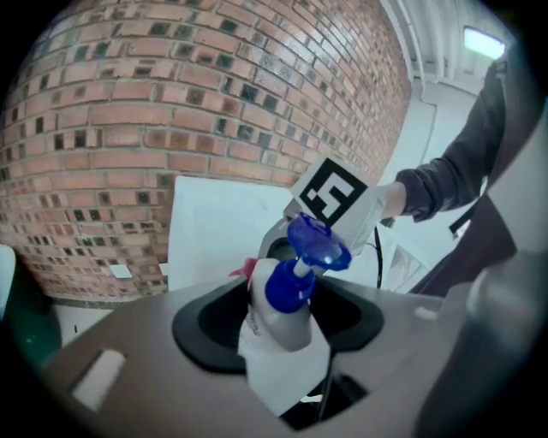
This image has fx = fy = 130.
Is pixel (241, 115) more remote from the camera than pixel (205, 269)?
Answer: yes
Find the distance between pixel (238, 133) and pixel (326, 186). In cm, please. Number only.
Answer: 37.0
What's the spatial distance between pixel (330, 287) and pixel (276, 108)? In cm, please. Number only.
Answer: 50.2
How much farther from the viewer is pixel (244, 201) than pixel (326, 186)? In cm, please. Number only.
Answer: 29.6
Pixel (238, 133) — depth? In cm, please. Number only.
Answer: 35.5
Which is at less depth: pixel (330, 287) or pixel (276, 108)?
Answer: pixel (330, 287)
